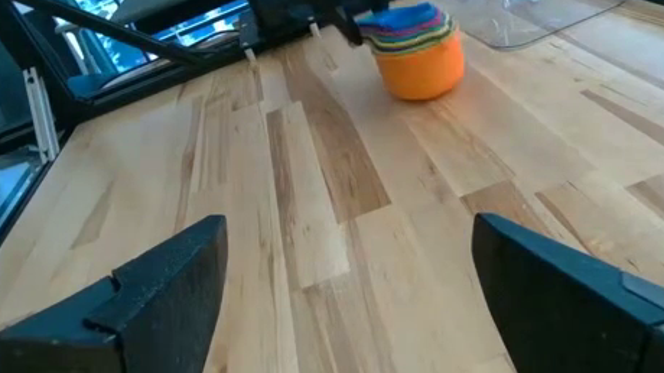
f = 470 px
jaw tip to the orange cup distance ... 35cm
